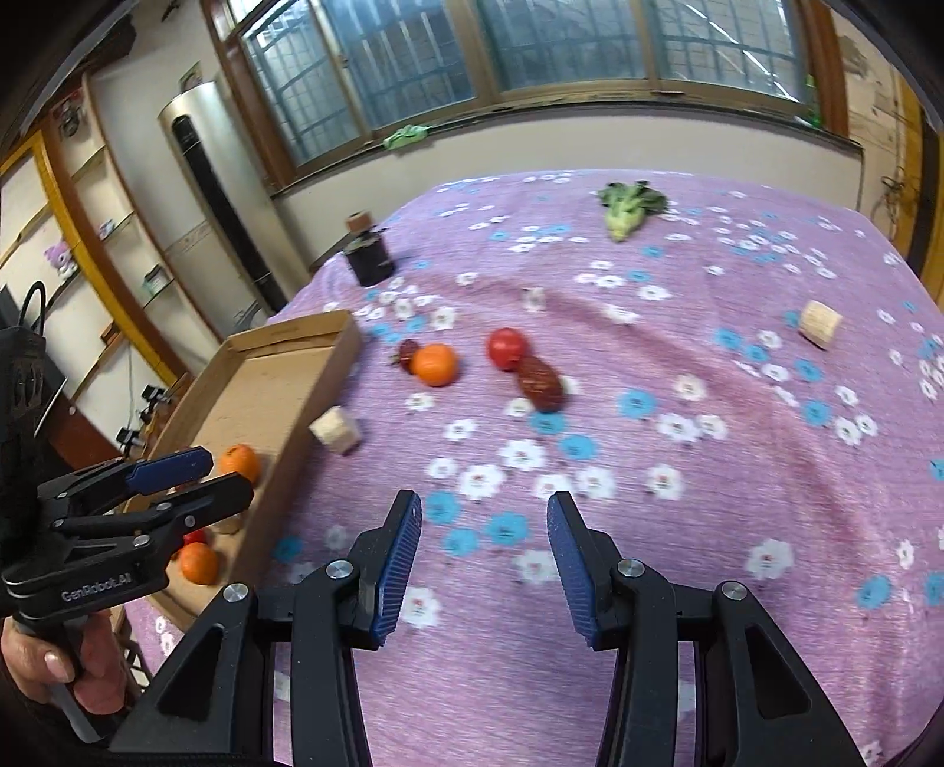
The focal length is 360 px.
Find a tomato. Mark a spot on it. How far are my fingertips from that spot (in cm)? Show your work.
Where the fingertips would meet: pixel (484, 506), depth: about 12.9 cm
Tomato: pixel (506, 347), depth: about 24.7 cm
Ahead = object depth - fingertip depth = 24.7 - 12.9 = 11.8 cm
Right of the fingertips: about 1.6 cm
Down from the fingertips: about -7.7 cm
Distance = sqrt(ahead^2 + right^2 + down^2) = sqrt(11.8^2 + 1.6^2 + (-7.7)^2) = 14.2 cm
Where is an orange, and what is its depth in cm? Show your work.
Position in the image: (434, 363)
Edge pixels: (410, 364), (458, 364)
Size in pixels = 458 - 410 = 48 px
Actual size: about 3.6 cm
Depth = focal length * actual size / size in pixels = 360 * 3.6 / 48 = 27.0 cm
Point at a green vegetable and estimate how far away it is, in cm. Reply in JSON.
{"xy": [627, 206], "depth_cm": 35.9}
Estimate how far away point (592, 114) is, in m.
0.878
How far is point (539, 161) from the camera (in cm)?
109.4
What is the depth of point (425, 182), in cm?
132.7
